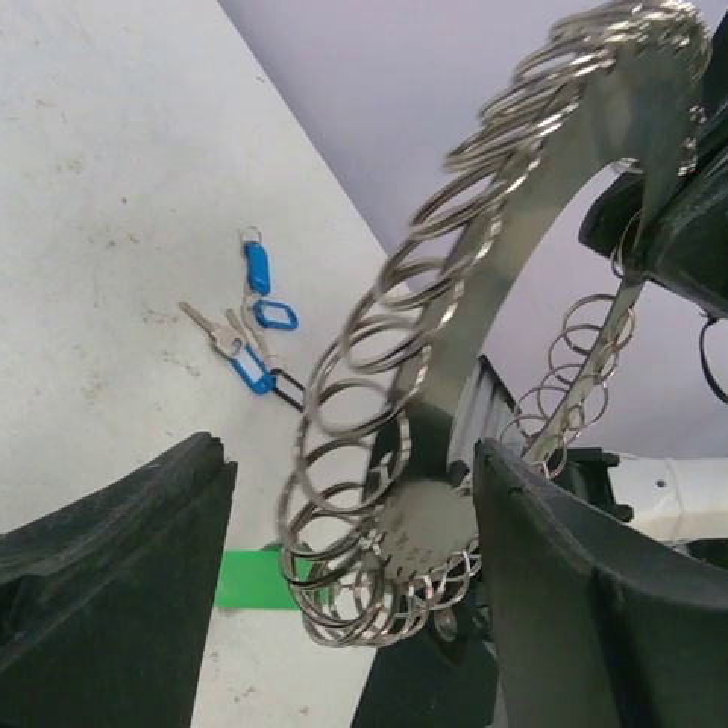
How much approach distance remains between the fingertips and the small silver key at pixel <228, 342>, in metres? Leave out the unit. 0.216
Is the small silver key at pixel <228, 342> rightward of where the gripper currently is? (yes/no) No.
